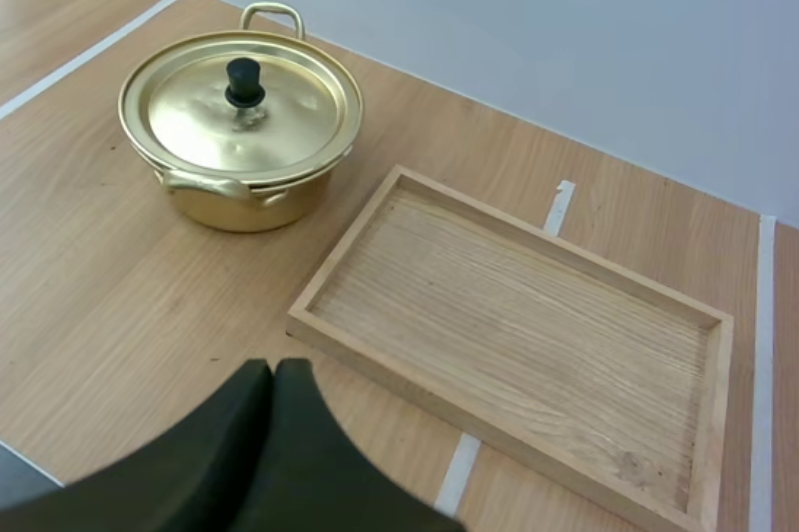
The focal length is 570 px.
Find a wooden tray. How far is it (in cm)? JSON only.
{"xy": [512, 314], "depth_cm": 38.5}
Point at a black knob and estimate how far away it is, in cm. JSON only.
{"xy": [245, 79], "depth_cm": 37.7}
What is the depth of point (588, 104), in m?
0.493
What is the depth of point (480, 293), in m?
0.393
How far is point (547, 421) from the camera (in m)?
0.339
